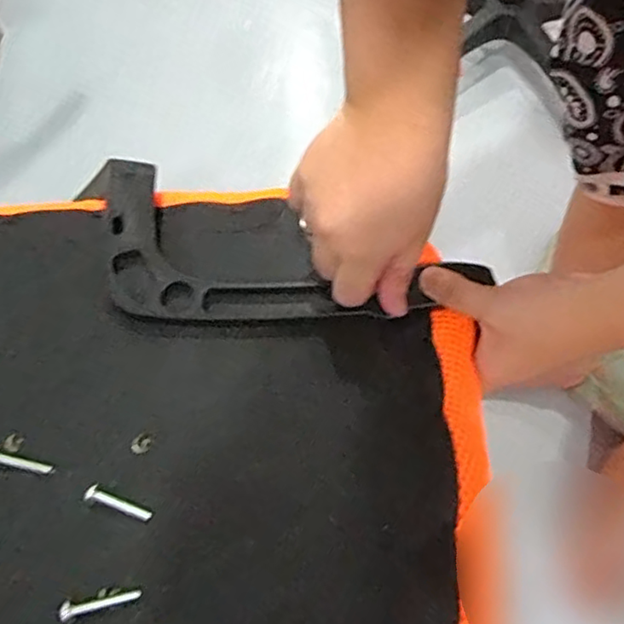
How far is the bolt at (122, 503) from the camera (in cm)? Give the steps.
Edges: (85, 490), (150, 520)
Real span ~ 4.0 cm
Span in the image = sqrt((150 - 85)**2 + (520 - 490)**2) = 72 px
Focal length ~ 610 px
Depth = focal length * real span / span in the image = 610 * 4.0 / 72 = 33.9 cm
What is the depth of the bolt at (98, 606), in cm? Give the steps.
Edges: (57, 614), (140, 589)
Real span ~ 4.4 cm
Span in the image = sqrt((140 - 57)**2 + (614 - 589)**2) = 87 px
Depth = focal length * real span / span in the image = 610 * 4.4 / 87 = 30.9 cm
